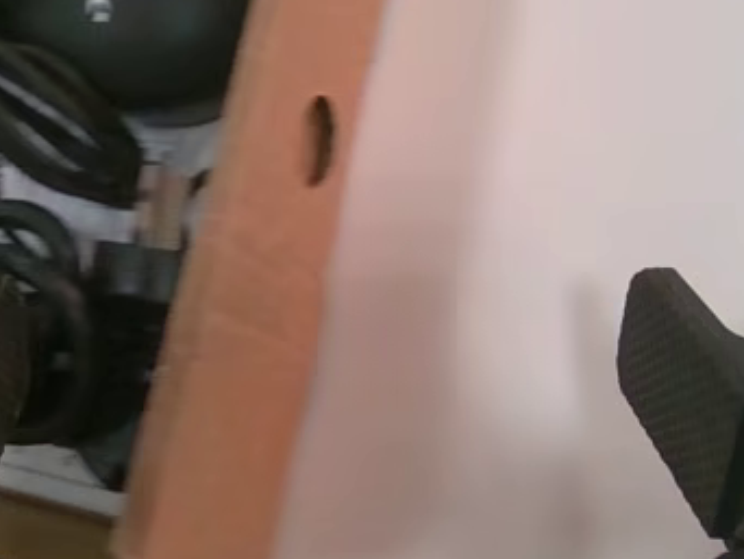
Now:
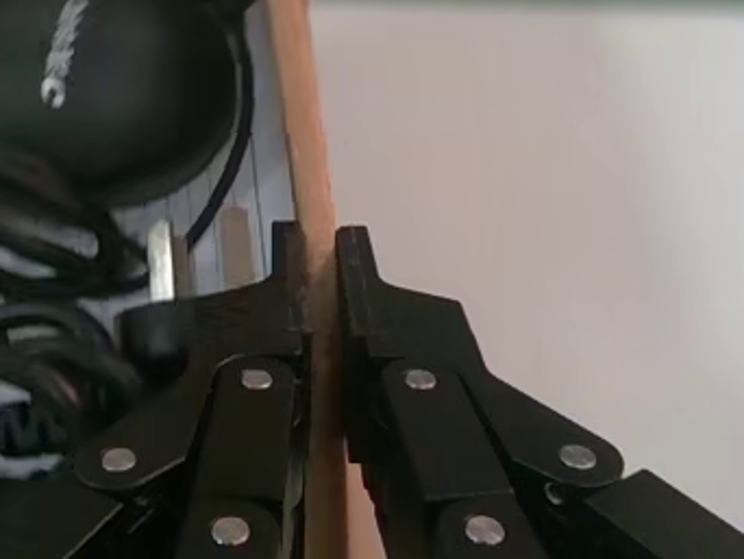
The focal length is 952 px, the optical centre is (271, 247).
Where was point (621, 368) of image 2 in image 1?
[705, 54]
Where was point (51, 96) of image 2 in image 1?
moved
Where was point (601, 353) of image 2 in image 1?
[680, 40]
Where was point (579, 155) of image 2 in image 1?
out of view
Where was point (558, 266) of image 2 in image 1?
out of view
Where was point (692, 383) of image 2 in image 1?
out of view
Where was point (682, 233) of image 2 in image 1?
out of view
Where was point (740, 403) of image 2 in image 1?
out of view
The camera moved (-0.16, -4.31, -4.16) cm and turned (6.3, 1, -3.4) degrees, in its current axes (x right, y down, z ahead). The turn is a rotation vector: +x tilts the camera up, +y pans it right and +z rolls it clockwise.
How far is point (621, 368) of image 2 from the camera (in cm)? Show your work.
In image 1: (705, 54)
Lens distortion: small
Without the rotation = (705, 54) rotated by (-6.3, -1, 3.4) degrees = (686, 187)
Shift in y = 187 - 368 = -181 px
Pixels from centre = 187 - 247 = -60 px
Depth = (focal length * move down - pixels from centre * move ahead) / shift = (952 * (-4.31) - (-60) * (-4.16)) / (-181) = (-4103.12 - 249.6) / (-181) = -4352.72 / (-181) = 24.0 cm
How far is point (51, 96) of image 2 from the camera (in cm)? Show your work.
In image 1: it moved, so can't triangulate
Estimated depth ≈ 20.5 cm
